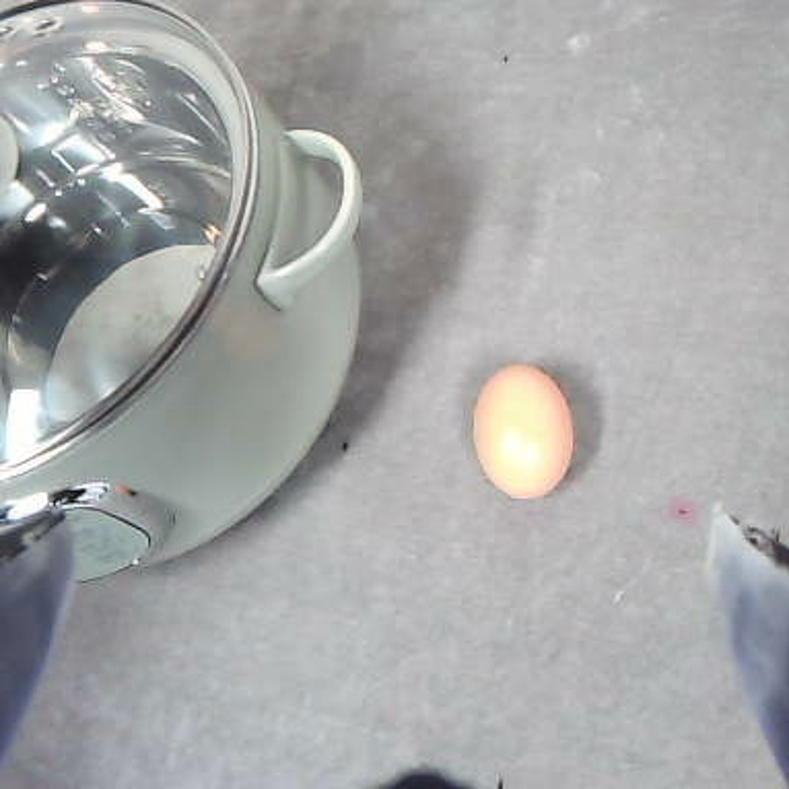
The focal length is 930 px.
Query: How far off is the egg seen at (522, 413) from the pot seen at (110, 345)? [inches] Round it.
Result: 9 inches
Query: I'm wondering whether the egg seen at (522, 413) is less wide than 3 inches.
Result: yes
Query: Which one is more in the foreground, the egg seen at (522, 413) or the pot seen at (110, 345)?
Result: the egg
